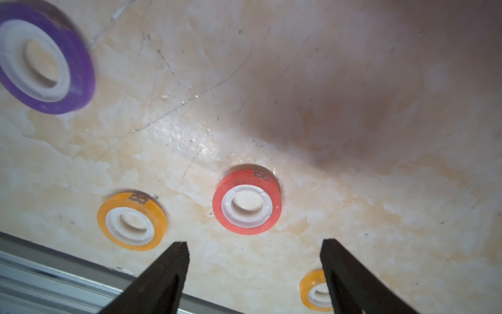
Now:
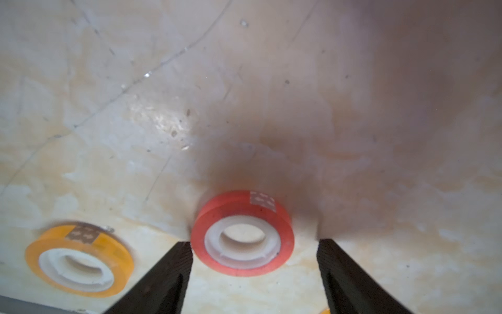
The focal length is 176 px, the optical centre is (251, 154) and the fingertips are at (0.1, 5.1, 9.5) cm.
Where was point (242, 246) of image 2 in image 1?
[246, 212]
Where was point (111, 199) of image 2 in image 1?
[161, 173]
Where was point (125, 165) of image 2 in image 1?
[175, 150]
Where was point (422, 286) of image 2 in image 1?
[380, 254]
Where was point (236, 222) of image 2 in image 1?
[243, 190]
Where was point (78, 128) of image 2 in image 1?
[150, 125]
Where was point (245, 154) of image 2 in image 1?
[251, 145]
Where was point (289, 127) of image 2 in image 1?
[278, 128]
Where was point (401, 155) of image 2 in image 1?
[349, 148]
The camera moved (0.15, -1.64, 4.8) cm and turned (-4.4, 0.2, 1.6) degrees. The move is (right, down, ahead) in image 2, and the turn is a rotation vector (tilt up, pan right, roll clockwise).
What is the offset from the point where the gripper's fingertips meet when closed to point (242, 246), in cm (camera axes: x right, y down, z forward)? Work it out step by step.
Same point in image 1: (246, 212)
Lens distortion: small
Without the rotation = (246, 212) rotated by (4.4, -0.2, -1.6) degrees = (247, 197)
Parallax in y = 197 - 246 = -49 px
Pixels from centre = 197 - 154 = 43 px
Depth = (focal length * move down - pixels from centre * move ahead) / parallax = (176 * (-1.64) - 43 * 4.8) / (-49) = (-288.64 - 206.4) / (-49) = -495.04 / (-49) = 10.1 cm
Right of the camera ≈ -0.6 cm
Down from the camera ≈ 4.9 cm
From the fingertips = (right, down, depth) - fingertips = (-0.6, 4.9, 10.1) - (0.1, 5.1, 9.5) = (-0.7, -0.2, 0.6) cm
If I closed now, would that point be between the fingertips? maybe
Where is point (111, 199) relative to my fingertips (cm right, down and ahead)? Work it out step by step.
Same point in image 1: (161, 173)
Lens distortion: small
Without the rotation = (161, 173) rotated by (4.4, -0.2, -1.6) degrees = (161, 162)
Parallax in x = 161 - 111 = 50 px
Pixels from centre = 161 - 251 = -90 px
Depth = (focal length * move right - pixels from centre * move ahead) / parallax = (176 * 0.15 - (-90) * 4.8) / 50 = (26.4 - (-432)) / 50 = 458.4 / 50 = 9.2 cm
Right of the camera = (x - centre x) * depth / focal length = (111 - 251) * 9.2 / 176 = -7.3 cm
Down from the camera = (y - centre y) * depth / focal length = (199 - 154) * 9.2 / 176 = 2.4 cm
From the fingertips = (right, down, depth) - fingertips = (-7.3, 2.4, 9.2) - (0.1, 5.1, 9.5) = (-7.4, -2.7, -0.3) cm
If I closed now, would that point be between the fingertips? no
